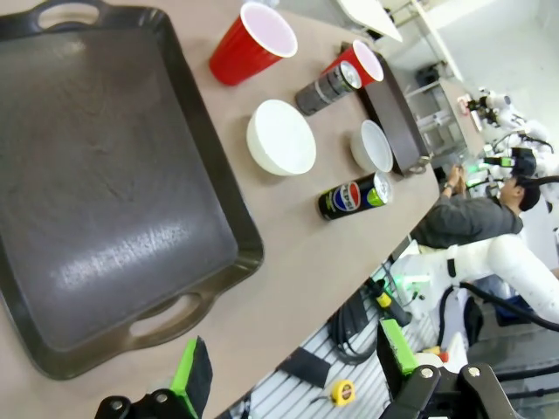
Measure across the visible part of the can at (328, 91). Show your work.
Real size ≈ 4.7 cm
Opposite edges: (320, 76), (334, 101)
Size in pixels = √((334 - 320)² + (101 - 76)²) = 29 px
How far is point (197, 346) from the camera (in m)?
0.115
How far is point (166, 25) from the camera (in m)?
0.363
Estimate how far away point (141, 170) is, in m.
0.324
